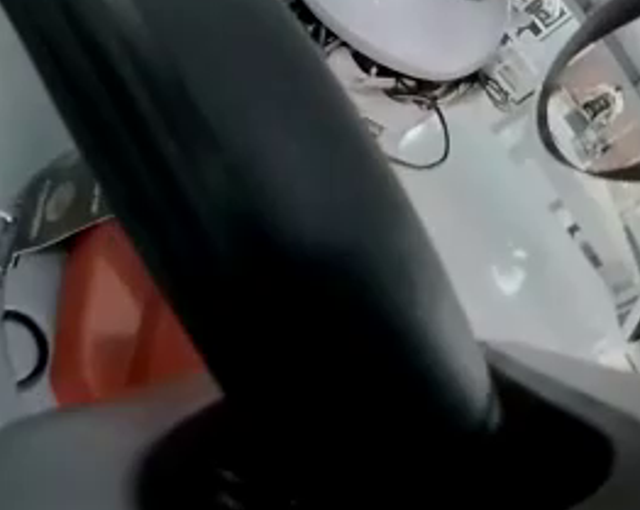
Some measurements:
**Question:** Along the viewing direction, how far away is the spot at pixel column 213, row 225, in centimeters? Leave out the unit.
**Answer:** 5

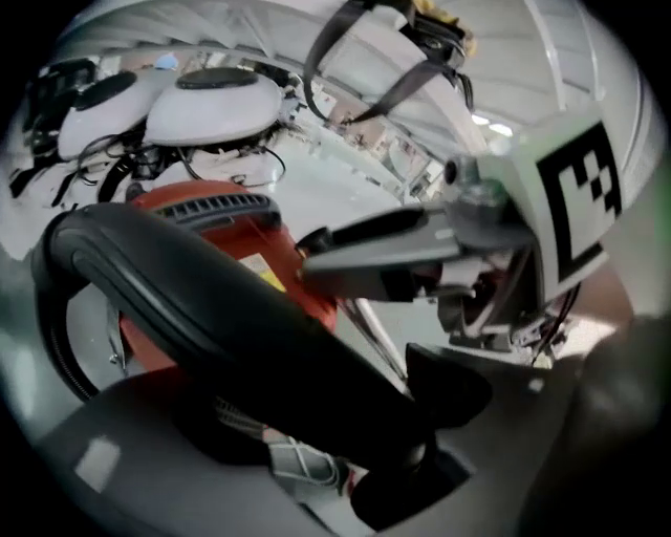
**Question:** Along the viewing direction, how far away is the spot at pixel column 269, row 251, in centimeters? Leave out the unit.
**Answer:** 16

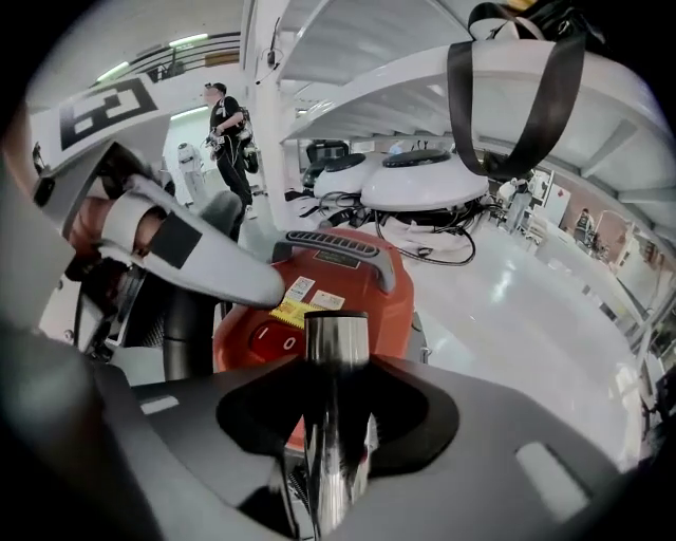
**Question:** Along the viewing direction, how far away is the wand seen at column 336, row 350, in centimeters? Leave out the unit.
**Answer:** 8

